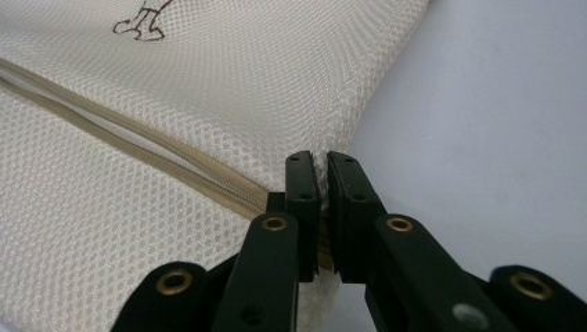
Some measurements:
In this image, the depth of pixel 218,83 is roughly 18.6cm.
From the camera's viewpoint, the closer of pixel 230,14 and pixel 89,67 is pixel 89,67.
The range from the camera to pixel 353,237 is 7.8cm.
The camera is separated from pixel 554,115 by 17.6cm.
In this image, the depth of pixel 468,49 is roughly 20.3cm.
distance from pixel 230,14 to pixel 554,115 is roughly 22.1cm
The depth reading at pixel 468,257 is 14.0cm.
